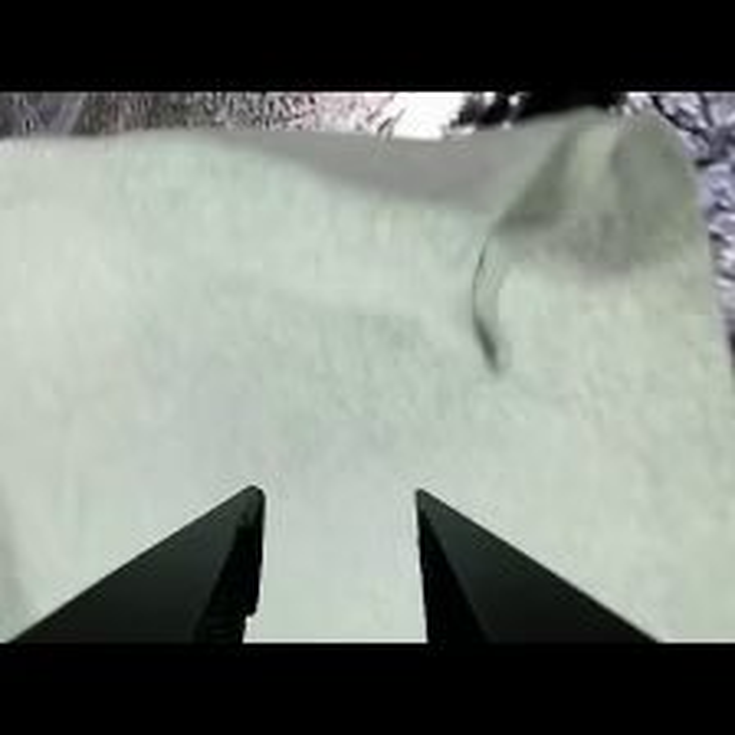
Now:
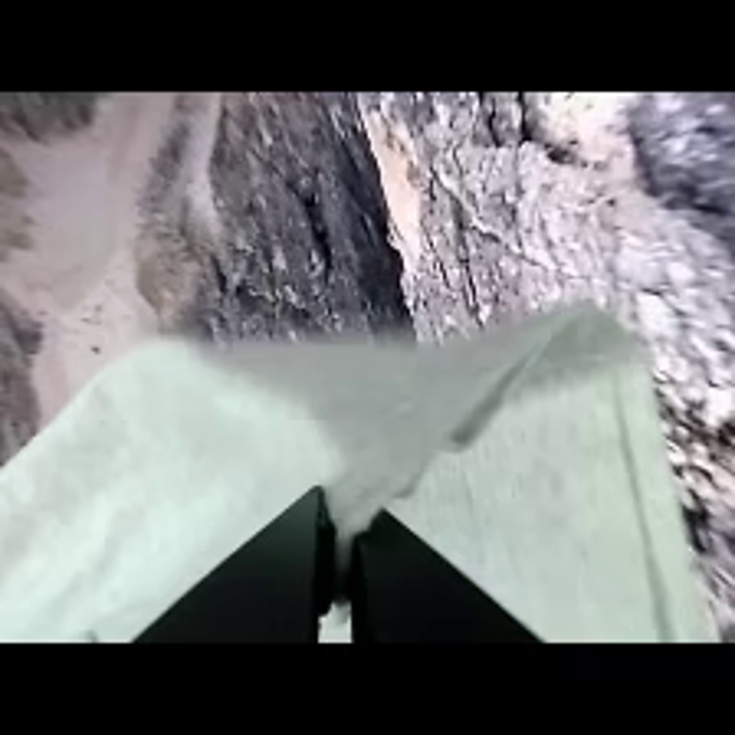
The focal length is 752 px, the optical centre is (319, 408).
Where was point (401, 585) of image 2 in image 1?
on the gripper
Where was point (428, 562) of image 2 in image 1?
on the gripper
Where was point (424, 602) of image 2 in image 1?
on the gripper
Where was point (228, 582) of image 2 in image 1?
on the gripper
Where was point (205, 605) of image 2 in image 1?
on the gripper
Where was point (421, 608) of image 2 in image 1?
on the gripper
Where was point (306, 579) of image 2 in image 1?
on the gripper
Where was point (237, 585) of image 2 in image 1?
on the gripper
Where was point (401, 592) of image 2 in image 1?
on the gripper
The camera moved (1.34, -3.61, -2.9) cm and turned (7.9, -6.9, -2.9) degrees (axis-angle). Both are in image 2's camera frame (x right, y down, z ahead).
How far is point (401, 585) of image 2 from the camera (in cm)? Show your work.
In image 1: it moves with the camera, so can't triangulate
Depth ≈ 13.9 cm
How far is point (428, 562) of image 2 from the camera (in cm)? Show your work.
In image 1: it moves with the camera, so can't triangulate
Depth ≈ 14.7 cm
